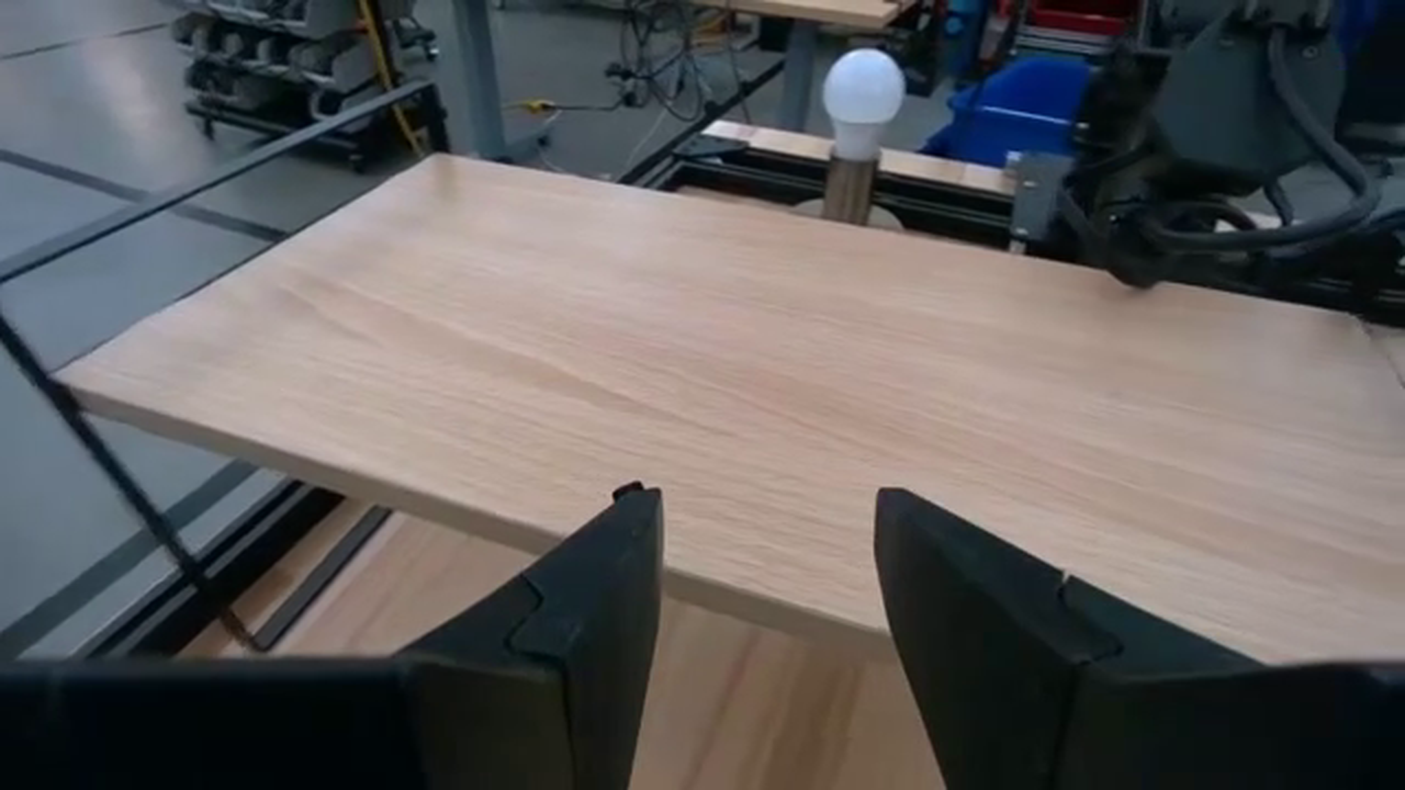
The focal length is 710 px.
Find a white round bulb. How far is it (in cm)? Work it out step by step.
Position in the image: (866, 86)
Edges: (863, 49), (863, 159)
Apparent size = 159 - 49 = 110 px
Actual size ~ 7.7 cm
Depth = focal length * actual size / apparent size = 710 * 7.7 / 110 = 49.7 cm
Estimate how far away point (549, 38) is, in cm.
360.8
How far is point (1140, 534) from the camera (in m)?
0.181
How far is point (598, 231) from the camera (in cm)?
29.8
